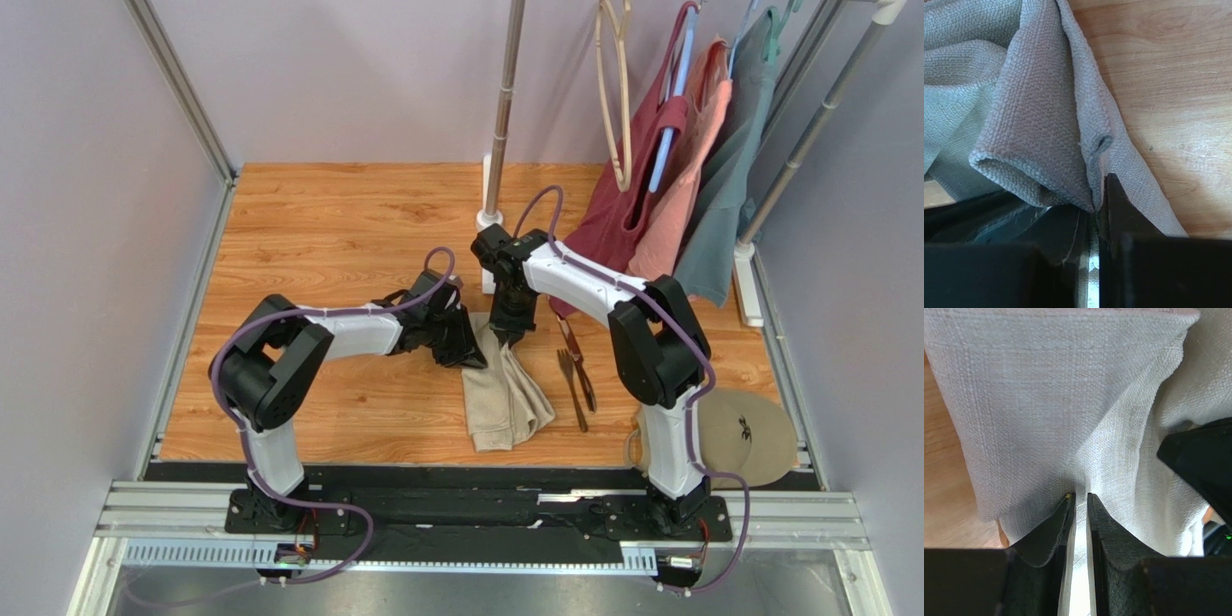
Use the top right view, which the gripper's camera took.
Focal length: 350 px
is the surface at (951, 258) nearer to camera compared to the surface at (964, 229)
yes
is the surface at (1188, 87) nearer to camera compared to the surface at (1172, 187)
yes
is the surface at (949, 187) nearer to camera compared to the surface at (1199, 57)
no
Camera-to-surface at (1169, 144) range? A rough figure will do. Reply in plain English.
About 17 cm.
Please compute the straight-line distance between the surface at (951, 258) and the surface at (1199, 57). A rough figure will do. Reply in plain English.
The distance is about 13 cm.
